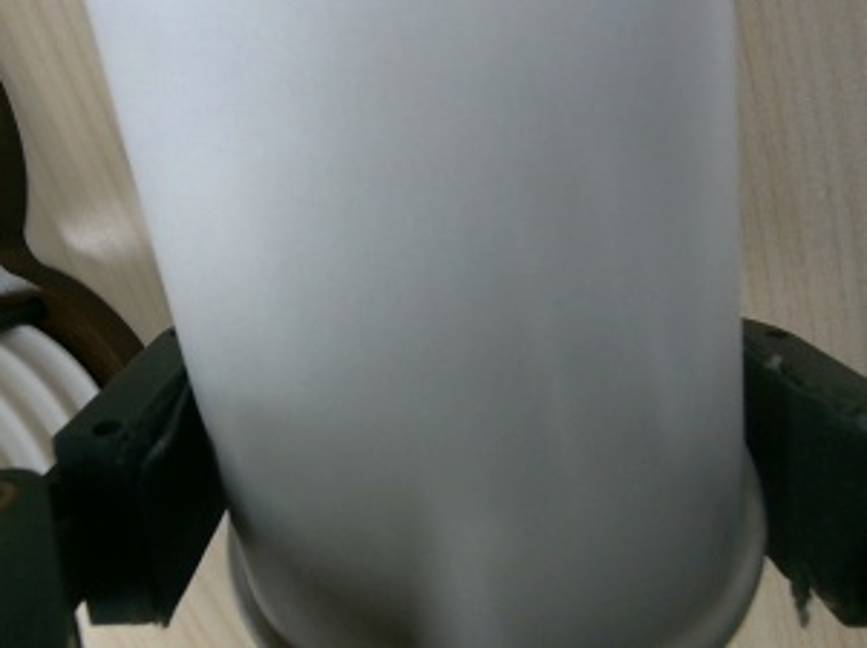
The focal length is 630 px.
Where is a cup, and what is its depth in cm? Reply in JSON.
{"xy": [442, 289], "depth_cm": 4.7}
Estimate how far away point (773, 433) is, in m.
0.07
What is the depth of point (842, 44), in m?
0.11
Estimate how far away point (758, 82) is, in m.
0.11
